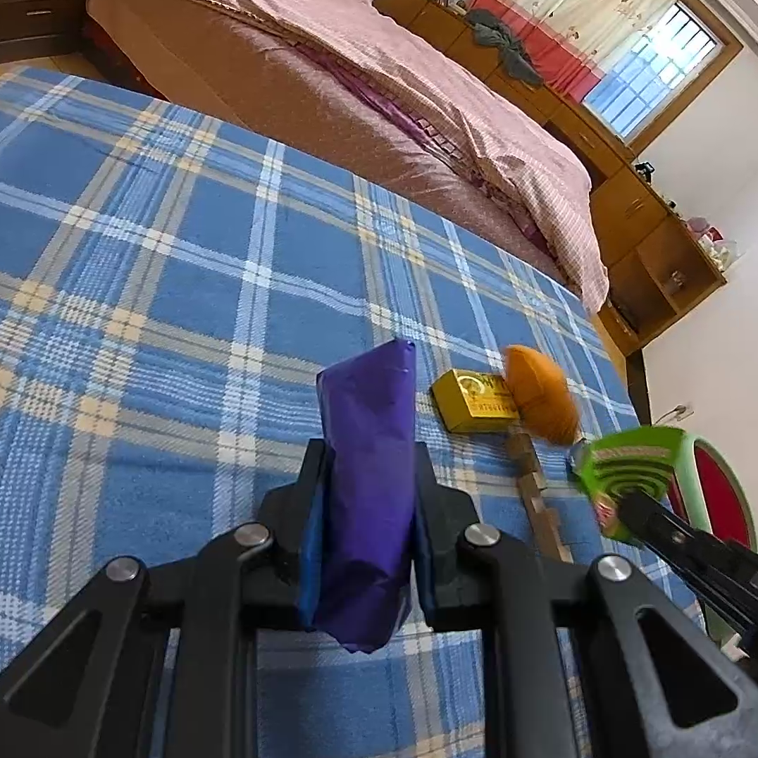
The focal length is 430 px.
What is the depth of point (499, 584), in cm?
6.4
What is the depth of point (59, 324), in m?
0.120
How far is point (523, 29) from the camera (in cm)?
257.6
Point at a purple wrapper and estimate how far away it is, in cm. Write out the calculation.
Location: (367, 496)
Edge pixels: (326, 495), (414, 496)
Span in pixels = √((414 - 326)² + (496 - 495)²) = 88 px
True span ≈ 1.9 cm
Depth = focal length × true span / span in pixels = 430 × 1.9 / 88 = 9.3 cm
